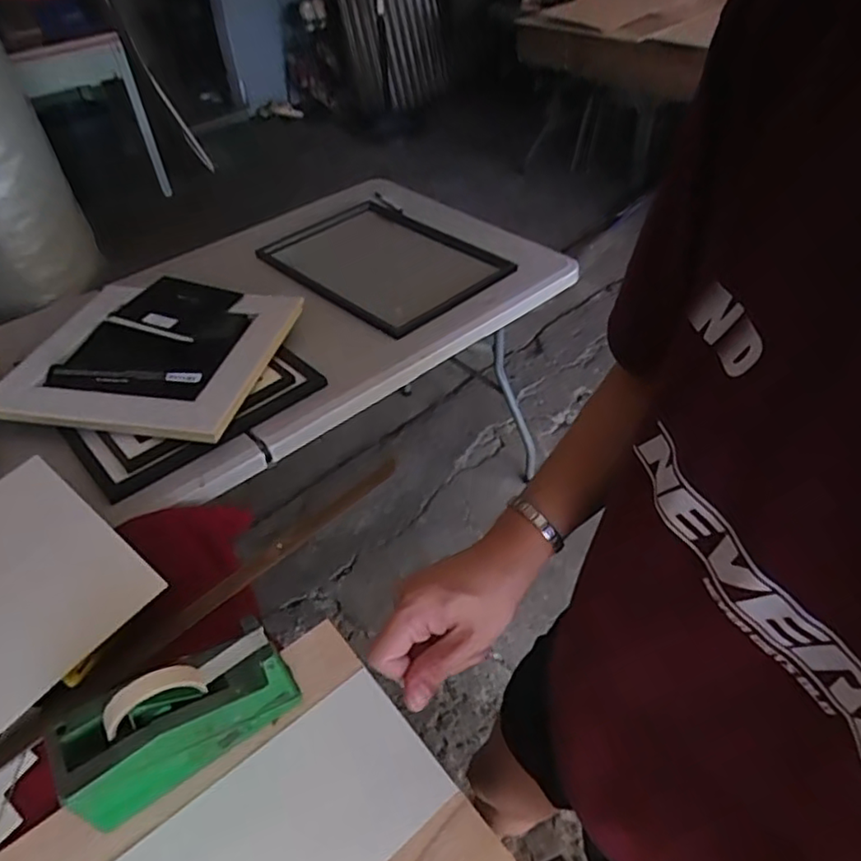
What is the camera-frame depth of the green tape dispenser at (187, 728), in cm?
58.0
